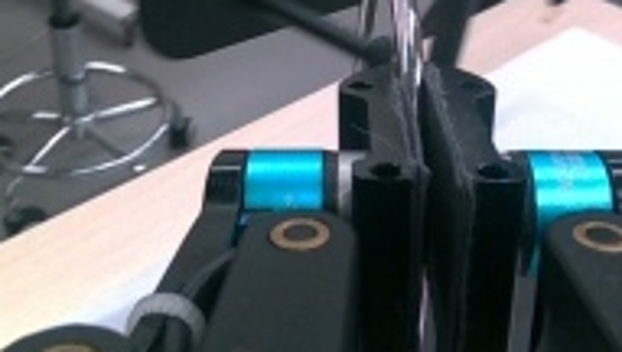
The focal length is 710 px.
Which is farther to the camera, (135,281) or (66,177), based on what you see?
(66,177)

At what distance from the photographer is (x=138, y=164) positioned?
4.238 feet

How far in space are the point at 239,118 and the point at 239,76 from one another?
15.6cm

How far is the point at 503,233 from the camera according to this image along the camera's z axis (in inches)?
3.21

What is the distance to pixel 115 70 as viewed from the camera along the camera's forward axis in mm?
1368

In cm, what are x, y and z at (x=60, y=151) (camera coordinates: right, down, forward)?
(-44.9, -4.6, 129.6)

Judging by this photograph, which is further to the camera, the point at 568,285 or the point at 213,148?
the point at 213,148

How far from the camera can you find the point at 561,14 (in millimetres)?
587

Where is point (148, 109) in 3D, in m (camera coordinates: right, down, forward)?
(-0.323, -0.135, 1.424)

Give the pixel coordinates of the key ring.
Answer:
(395, 4)

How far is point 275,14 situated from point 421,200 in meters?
0.084

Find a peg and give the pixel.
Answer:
(307, 24)

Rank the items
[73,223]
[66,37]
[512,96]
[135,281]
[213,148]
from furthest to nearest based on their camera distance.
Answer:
[66,37]
[512,96]
[213,148]
[73,223]
[135,281]

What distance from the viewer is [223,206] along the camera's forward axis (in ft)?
0.292

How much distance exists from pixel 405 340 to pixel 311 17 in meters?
0.084

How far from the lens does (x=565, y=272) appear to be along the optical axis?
2.67 inches

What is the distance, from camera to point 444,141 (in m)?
0.091

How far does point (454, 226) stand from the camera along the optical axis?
8.4 cm

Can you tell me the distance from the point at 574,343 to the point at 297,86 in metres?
1.511
